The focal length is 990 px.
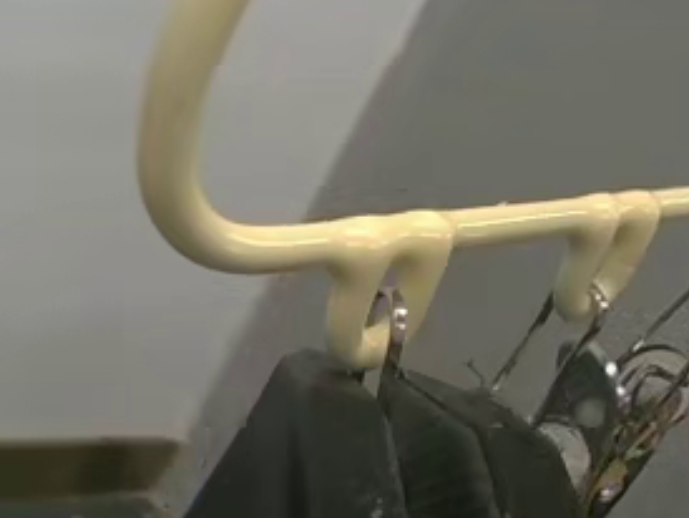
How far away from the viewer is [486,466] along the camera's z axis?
76 mm

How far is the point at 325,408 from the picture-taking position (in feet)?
0.26

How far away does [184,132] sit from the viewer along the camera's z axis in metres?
0.08

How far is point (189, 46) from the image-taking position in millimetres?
76

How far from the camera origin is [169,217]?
8.0 cm

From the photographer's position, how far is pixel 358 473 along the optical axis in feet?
0.23

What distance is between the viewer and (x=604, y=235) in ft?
0.37

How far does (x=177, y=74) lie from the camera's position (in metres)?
0.08

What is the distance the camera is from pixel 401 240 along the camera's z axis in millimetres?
91
